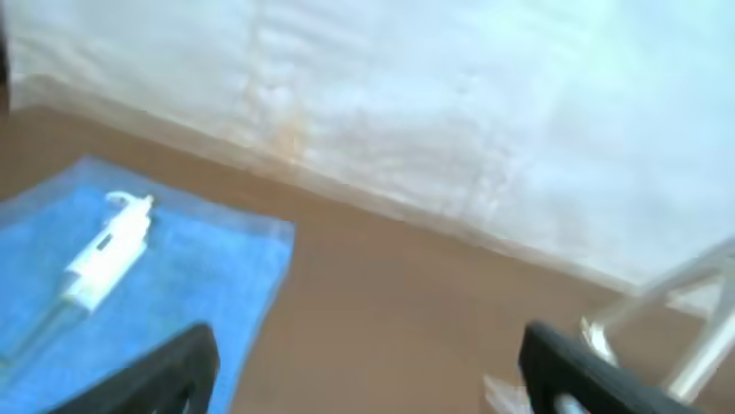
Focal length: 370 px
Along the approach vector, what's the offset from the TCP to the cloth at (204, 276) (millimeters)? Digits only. 244
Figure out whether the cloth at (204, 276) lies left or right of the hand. left
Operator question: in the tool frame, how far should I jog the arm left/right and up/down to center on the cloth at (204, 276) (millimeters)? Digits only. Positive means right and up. (-184, -171)
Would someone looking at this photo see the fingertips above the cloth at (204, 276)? no
